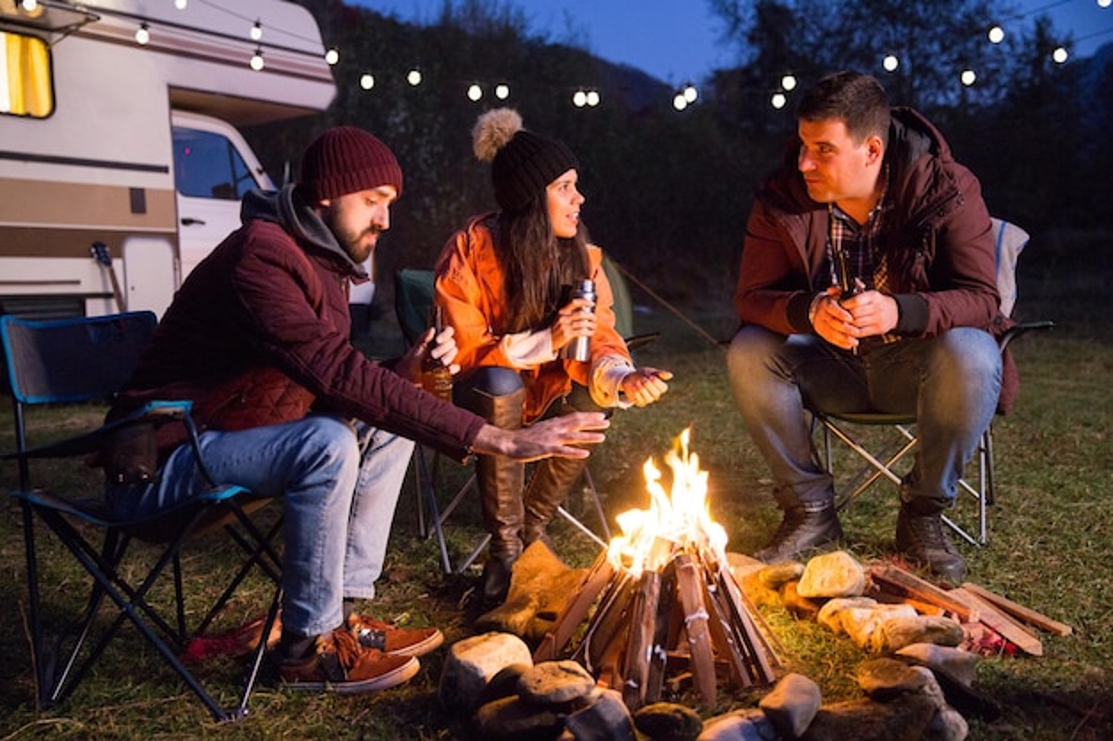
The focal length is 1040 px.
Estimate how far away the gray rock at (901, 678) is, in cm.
213.5
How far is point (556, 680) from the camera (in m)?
2.104
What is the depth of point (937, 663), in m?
2.283
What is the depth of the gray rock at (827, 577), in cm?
275.2
